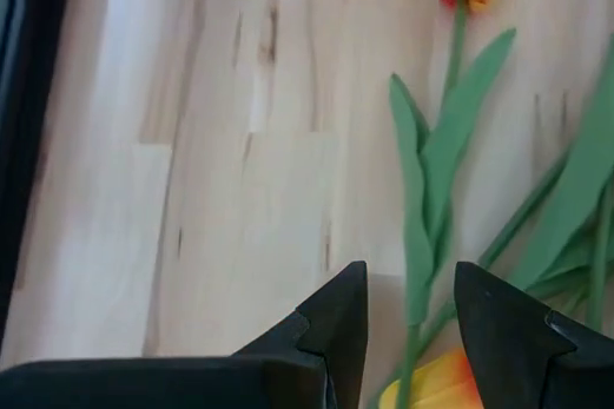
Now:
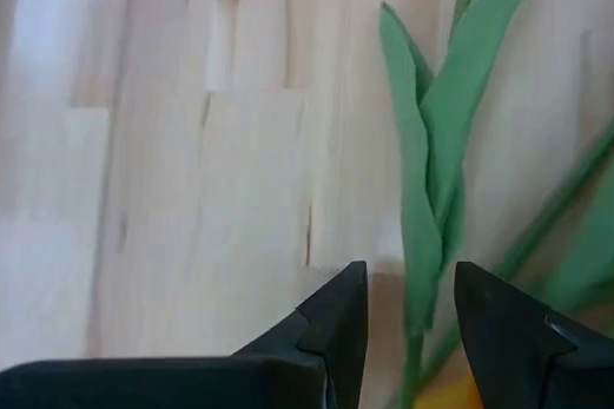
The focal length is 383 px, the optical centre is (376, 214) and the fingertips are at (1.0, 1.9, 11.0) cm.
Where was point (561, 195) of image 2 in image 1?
[517, 217]
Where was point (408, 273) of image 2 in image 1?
[407, 279]
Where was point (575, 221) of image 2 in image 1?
[530, 238]
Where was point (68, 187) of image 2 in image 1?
[134, 208]
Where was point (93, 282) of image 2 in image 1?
[154, 283]
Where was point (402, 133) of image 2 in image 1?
[404, 173]
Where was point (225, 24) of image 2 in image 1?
[265, 82]
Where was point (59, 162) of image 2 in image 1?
[127, 187]
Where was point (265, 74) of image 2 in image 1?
[296, 121]
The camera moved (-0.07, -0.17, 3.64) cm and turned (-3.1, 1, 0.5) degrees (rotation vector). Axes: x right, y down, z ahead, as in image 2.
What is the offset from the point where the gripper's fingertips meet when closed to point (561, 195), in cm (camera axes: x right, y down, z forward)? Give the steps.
In image 1: (517, 217)
Lens distortion: small
Corrected for the turn = (517, 217) rotated by (3.1, -1, -0.5) degrees = (510, 195)
Disparity in x = 510 - 561 = -51 px
Pixels from centre = 510 - 376 = 134 px
Depth = (focal length · move right - pixels from centre · move ahead) / disparity = (383 · (-0.07) - 134 · 3.64) / (-51) = (-26.81 - 487.76) / (-51) = -514.57 / (-51) = 10.1 cm
Right of the camera = (x - centre x) · depth / focal length = (561 - 376) · 10.1 / 383 = 4.9 cm
Down from the camera = (y - centre y) · depth / focal length = (195 - 214) · 10.1 / 383 = -0.5 cm
Offset = (right, down, depth) - fingertips = (4.9, -0.5, 10.1) - (1.0, 1.9, 11.0) = (3.9, -2.4, -0.9) cm
Between the fingers? no
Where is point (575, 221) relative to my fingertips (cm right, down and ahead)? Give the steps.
In image 1: (530, 238)
Lens distortion: small
Corrected for the turn = (530, 238) rotated by (3.1, -1, -0.5) degrees = (522, 216)
Disparity in x = 522 - 575 = -53 px
Pixels from centre = 522 - 376 = 146 px
Depth = (focal length · move right - pixels from centre · move ahead) / disparity = (383 · (-0.07) - 146 · 3.64) / (-53) = (-26.81 - 531.44) / (-53) = -558.25 / (-53) = 10.5 cm
Right of the camera = (x - centre x) · depth / focal length = (575 - 376) · 10.5 / 383 = 5.5 cm
Down from the camera = (y - centre y) · depth / focal length = (221 - 214) · 10.5 / 383 = 0.2 cm
Offset = (right, down, depth) - fingertips = (5.5, 0.2, 10.5) - (1.0, 1.9, 11.0) = (4.5, -1.7, -0.5) cm
Between the fingers? maybe
